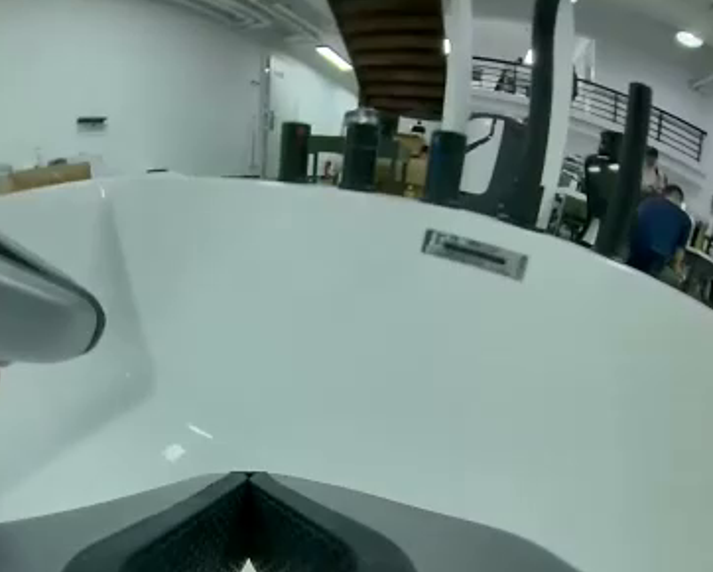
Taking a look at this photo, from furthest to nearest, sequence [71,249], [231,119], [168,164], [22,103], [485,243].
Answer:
[231,119], [168,164], [22,103], [71,249], [485,243]

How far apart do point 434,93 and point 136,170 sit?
12.540ft

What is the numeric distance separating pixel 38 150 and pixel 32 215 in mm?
2463

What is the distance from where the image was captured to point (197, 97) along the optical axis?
9.663 ft

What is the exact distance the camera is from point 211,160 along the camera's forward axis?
11.177 feet

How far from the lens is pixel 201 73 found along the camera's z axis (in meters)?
2.901

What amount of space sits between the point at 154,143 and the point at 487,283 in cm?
352.3

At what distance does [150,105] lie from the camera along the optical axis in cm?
240.8

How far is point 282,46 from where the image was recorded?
4051 mm

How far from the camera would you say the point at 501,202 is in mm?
2953

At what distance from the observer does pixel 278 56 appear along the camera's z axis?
13.248 ft

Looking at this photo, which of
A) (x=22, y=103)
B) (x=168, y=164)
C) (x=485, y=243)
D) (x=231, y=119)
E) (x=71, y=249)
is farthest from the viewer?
(x=231, y=119)

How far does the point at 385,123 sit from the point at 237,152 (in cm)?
199.4

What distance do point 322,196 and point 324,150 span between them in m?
2.422

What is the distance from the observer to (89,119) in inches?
72.21

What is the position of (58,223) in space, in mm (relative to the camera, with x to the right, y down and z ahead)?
(-578, -151, 403)

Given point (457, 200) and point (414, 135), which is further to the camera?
point (414, 135)

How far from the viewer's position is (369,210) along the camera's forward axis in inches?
12.95

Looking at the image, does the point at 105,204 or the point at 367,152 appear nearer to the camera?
the point at 367,152

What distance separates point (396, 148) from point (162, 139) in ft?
7.975

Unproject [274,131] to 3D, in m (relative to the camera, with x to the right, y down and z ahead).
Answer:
(-1.162, -2.492, 4.434)

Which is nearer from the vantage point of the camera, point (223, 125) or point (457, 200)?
point (457, 200)

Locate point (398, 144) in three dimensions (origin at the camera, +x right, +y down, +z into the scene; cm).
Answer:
(36.2, -108.2, 232.7)
